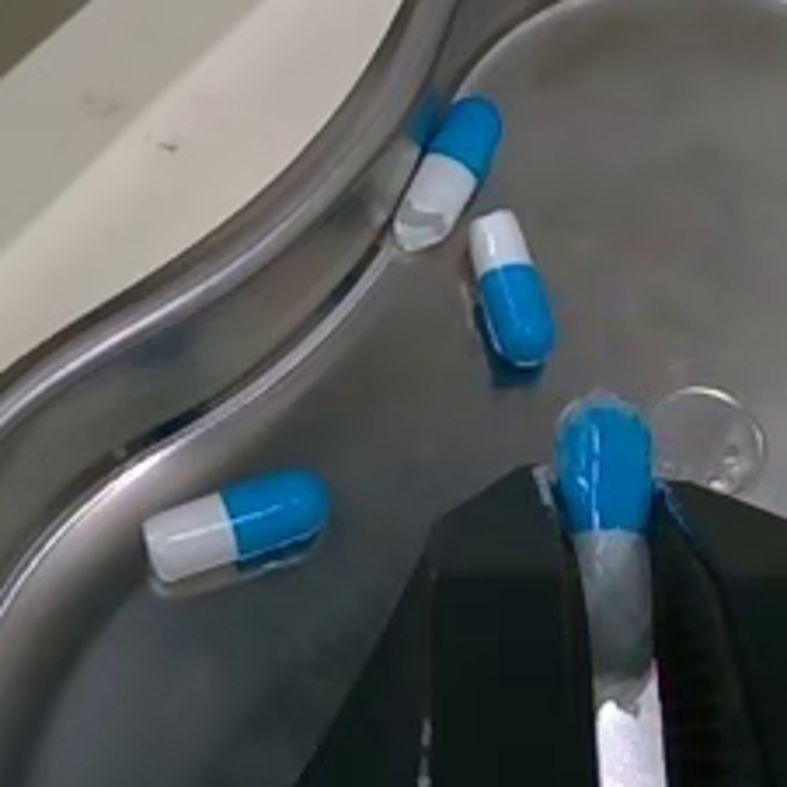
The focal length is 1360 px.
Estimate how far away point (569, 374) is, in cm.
16.5
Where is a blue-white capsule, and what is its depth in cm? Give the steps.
Position in the image: (262, 517)
Endpoints: (148, 555), (326, 496)
Apparent size = √((326 − 148)² + (555 − 496)²) = 188 px
Physical size ≈ 2.0 cm
Depth = focal length × physical size ÷ apparent size = 1360 × 2.0 ÷ 188 = 14.5 cm
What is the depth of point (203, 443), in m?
0.152
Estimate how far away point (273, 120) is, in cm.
17.5
